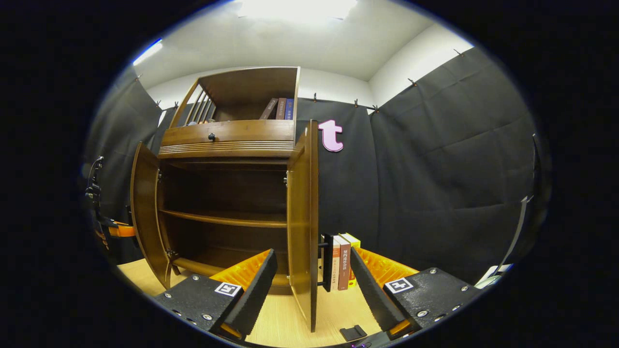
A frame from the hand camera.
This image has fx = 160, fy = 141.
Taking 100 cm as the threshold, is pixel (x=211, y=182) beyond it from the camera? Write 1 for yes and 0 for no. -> 0
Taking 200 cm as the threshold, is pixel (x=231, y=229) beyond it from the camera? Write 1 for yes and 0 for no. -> 0
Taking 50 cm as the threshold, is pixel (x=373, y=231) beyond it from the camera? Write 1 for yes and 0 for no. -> 1
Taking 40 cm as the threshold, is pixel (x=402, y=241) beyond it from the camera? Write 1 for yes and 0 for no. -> 1
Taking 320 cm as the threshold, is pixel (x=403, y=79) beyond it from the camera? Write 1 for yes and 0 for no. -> 0
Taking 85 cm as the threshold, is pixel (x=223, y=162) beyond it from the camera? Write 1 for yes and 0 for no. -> 0
